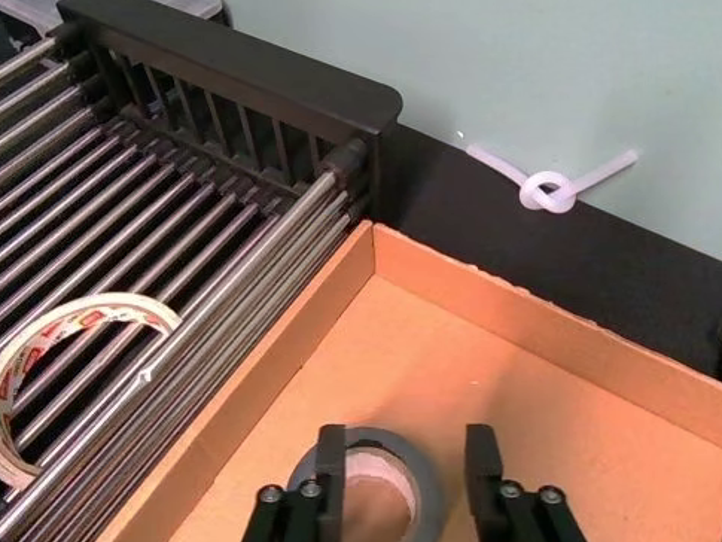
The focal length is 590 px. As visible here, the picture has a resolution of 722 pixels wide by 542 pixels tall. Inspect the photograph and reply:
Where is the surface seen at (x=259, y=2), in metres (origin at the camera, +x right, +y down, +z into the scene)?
(-0.066, -0.177, 0.388)

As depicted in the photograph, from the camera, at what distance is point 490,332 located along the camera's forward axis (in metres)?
0.287

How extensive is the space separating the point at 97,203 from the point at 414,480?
0.241 metres

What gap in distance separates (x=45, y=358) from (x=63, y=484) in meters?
0.122

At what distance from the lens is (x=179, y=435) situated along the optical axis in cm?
23.2

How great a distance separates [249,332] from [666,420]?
0.615ft

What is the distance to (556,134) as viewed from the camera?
1.021 ft

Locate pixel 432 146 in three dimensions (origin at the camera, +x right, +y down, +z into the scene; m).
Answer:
(0.045, -0.078, 0.368)

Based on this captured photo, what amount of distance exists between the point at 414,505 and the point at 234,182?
20.6 cm

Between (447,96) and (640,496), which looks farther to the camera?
(447,96)

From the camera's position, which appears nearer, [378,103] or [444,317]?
[378,103]

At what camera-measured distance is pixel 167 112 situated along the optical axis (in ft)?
1.145

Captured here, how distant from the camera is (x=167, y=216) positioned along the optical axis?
13.50 inches

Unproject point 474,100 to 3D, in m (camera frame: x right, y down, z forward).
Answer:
(0.064, -0.097, 0.331)

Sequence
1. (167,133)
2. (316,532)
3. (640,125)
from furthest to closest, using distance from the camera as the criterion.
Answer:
(167,133), (640,125), (316,532)

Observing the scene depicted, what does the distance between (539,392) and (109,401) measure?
18.1 centimetres

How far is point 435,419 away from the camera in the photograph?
0.263 m

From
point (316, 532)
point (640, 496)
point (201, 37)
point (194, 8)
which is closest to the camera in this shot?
point (316, 532)

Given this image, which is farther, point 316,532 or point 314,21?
point 314,21

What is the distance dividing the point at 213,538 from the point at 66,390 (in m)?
0.101

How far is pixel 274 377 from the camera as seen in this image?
0.861 feet

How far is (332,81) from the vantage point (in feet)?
0.895

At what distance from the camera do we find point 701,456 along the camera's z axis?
24.5 centimetres
